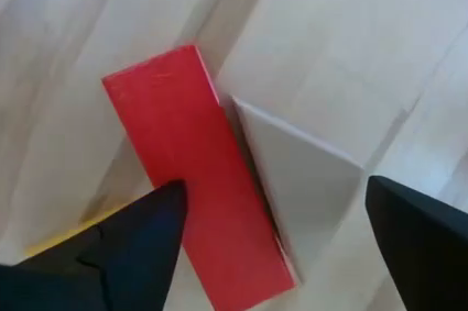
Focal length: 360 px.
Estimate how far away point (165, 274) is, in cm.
8.9
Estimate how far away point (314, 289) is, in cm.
14.3
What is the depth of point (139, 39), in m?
0.111
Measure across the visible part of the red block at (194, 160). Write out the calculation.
True size: about 8.4 cm
Edge pixels: (147, 61), (261, 300)
Size in pixels = sqrt((261 - 147)^2 + (300 - 61)^2) = 265 px
